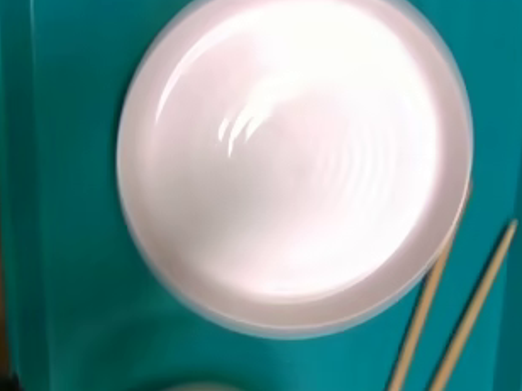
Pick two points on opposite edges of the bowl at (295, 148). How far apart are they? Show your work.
Real span ≈ 18.7 cm
Opposite edges: (117, 151), (472, 151)
Apparent span = 472 - 117 = 355 px
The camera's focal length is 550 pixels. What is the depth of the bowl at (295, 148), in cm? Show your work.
Depth = focal length × real span / apparent span = 550 × 18.7 / 355 = 29.0 cm
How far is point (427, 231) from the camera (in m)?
0.314
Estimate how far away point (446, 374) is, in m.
0.346
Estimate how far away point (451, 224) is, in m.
0.309
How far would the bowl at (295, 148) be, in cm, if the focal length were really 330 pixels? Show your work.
Depth = focal length × real span / apparent span = 330 × 18.7 / 355 = 17.4 cm
